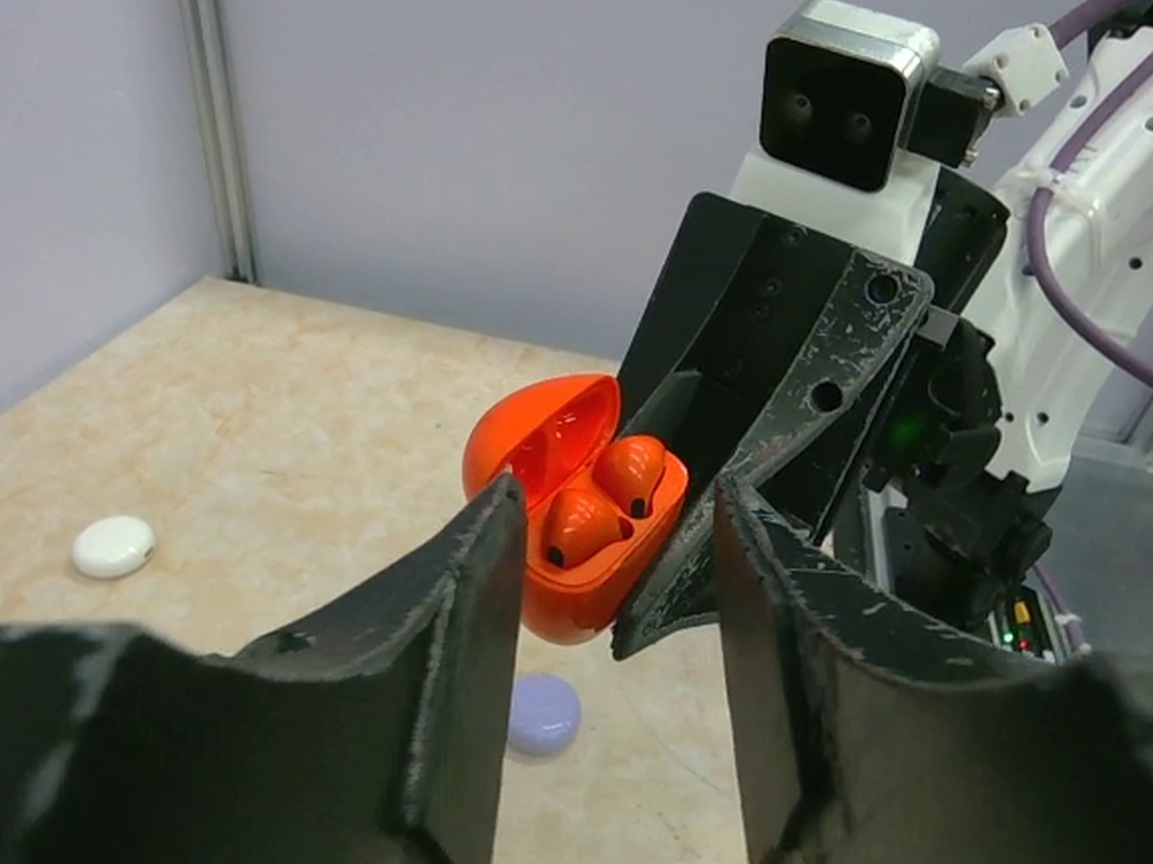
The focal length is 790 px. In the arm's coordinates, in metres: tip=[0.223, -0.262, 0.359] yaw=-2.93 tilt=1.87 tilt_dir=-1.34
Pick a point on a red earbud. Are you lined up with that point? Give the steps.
Red earbud: pixel (629, 465)
Going straight down, the gripper lands at: (617, 526)
Gap right in the picture ~ 0.002 m
Gap up in the picture ~ 0.013 m
Picture right, in the arm's axes = (cos(yaw), sin(yaw)) = (cos(-2.93), sin(-2.93)) = (-0.978, -0.210)
Picture up, in the arm's axes = (-sin(yaw), cos(yaw)) = (0.210, -0.978)
Move = gap right * picture right + gap up * picture up = 0.002 * (-0.978, -0.210) + 0.013 * (0.210, -0.978) = (0.001, -0.013) m
Target = tip + move = (0.223, -0.262) + (0.001, -0.013) = (0.224, -0.275) m
Length of the move = sqrt(0.001**2 + (-0.013)**2) = 0.013 m
Lined up (within 0.02 m)? 0.013 < 0.02, so yes
